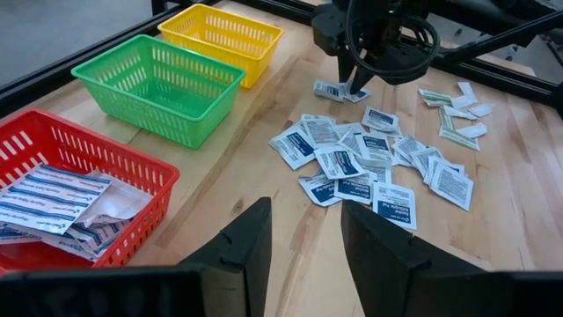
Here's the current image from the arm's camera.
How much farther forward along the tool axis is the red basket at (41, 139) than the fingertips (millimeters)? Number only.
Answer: 150
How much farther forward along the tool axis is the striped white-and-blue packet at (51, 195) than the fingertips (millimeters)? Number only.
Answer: 103
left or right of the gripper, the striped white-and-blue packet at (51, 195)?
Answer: left
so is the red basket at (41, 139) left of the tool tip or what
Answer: Yes.
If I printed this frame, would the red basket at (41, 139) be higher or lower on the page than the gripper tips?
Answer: Higher.
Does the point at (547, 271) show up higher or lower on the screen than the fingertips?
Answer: Lower.
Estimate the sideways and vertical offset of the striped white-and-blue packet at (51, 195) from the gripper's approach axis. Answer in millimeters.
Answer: left: 194 / down: 46
